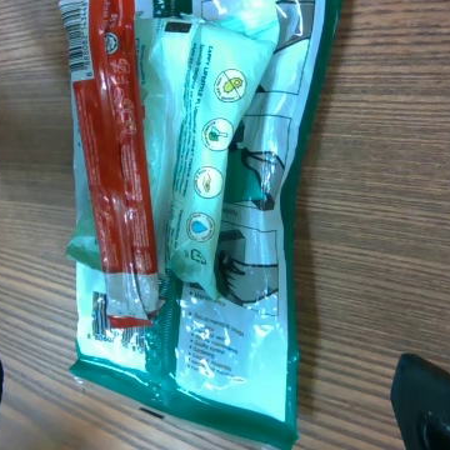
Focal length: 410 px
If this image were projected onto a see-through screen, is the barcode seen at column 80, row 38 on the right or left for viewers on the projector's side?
Left.
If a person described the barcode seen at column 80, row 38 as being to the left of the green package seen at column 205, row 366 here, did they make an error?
No.
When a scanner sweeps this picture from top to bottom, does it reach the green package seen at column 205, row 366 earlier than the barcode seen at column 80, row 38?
No.
